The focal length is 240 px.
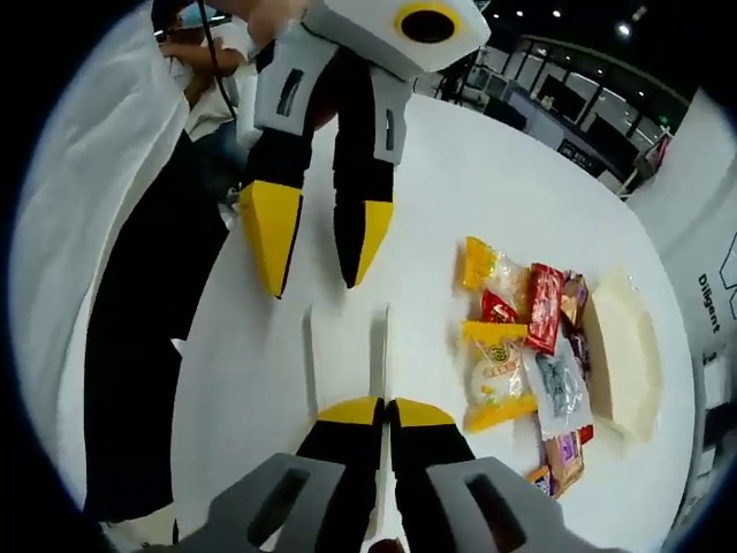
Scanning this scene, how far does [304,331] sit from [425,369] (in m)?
0.078

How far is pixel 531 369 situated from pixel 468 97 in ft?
15.188

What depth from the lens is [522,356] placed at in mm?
151

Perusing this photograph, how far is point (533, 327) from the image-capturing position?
150mm

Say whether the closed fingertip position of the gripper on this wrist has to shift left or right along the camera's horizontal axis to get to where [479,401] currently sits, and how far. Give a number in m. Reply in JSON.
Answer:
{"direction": "right", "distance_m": 0.047}

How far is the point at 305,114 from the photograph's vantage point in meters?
0.081

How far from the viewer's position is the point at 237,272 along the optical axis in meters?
0.153

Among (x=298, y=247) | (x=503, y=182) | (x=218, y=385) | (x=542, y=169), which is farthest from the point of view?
(x=542, y=169)

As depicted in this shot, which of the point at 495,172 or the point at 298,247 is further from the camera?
the point at 495,172

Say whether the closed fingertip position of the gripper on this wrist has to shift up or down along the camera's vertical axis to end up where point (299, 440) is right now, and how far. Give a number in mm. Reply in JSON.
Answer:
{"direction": "down", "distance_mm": 29}

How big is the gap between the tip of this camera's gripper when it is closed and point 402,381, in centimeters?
1.0

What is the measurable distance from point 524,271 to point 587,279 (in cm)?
13.9

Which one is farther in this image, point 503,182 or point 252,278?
point 503,182

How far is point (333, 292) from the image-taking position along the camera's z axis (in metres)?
0.159

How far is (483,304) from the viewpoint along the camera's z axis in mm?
158

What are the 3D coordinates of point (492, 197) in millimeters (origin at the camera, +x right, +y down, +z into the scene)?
(130, -107, 256)

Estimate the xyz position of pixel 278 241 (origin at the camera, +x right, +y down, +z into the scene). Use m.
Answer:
(-0.042, -0.018, 0.089)

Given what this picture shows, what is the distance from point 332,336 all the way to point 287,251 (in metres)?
0.068

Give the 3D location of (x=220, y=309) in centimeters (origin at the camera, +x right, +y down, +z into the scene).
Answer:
(-11.0, 1.5, 13.7)

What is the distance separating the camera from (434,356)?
14.9cm

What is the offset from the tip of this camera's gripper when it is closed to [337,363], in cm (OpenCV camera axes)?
(-3.8, -1.1, 0.9)

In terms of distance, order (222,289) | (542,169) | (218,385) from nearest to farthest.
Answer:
1. (218,385)
2. (222,289)
3. (542,169)

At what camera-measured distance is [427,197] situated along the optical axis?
22.8 cm

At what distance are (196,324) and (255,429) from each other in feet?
0.263

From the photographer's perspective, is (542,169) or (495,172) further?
(542,169)

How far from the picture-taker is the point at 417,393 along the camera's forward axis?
0.134m

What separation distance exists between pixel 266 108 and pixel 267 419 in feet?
0.501
